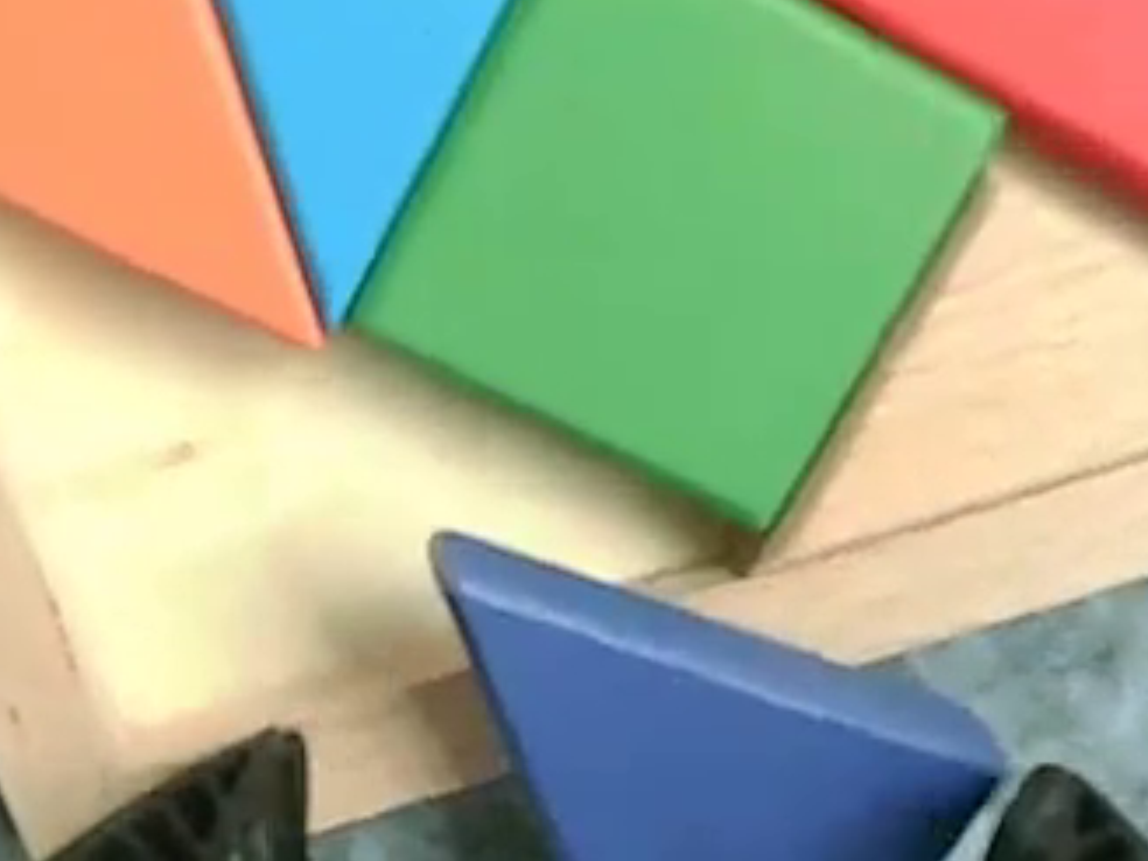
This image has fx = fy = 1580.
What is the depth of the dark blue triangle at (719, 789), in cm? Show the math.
Physical size ~ 3.1 cm
Edges: (560, 860), (937, 693)
Size in the image = sqrt((937 - 560)**2 + (860 - 693)**2) = 412 px
Distance from the camera = focal length * physical size / size in the image = 1580 * 3.1 / 412 = 11.9 cm
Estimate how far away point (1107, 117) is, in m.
0.11
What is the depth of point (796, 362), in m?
0.12
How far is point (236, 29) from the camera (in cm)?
10.7
